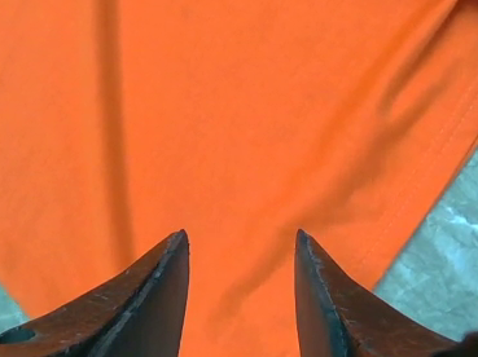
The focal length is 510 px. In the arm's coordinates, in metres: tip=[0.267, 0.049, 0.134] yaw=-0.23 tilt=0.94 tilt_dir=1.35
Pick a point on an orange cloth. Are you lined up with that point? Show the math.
Orange cloth: at (87, 66)
Going straight down, the gripper lands at: (255, 232)
Offset right in the picture ≈ -0.093 m
Offset up in the picture ≈ 0.092 m
Picture right, in the arm's axes = (cos(yaw), sin(yaw)) = (cos(-0.23), sin(-0.23)) = (0.974, -0.228)
Picture up, in the arm's axes = (-sin(yaw), cos(yaw)) = (0.228, 0.974)
Move = offset right · picture right + offset up · picture up = -0.093 · (0.974, -0.228) + 0.092 · (0.228, 0.974) = (-0.070, 0.111) m
New position = tip + move = (0.267, 0.049) + (-0.070, 0.111) = (0.197, 0.160) m
Length of the move = √((-0.070)² + 0.111²) = 0.131 m
Lined up (within 0.02 m)? 0.131 ≥ 0.02, so no
